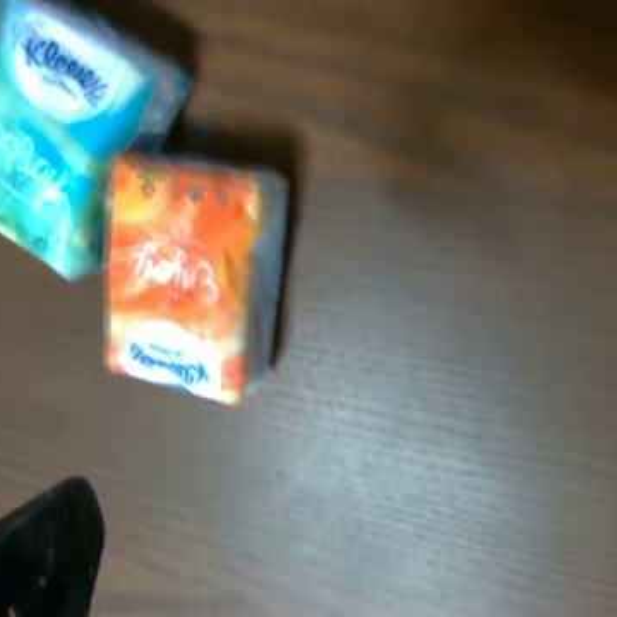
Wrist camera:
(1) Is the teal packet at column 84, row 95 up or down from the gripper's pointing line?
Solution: up
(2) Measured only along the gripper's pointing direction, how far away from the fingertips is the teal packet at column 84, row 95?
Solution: around 10.5 cm
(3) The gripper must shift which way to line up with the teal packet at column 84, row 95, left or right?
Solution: left
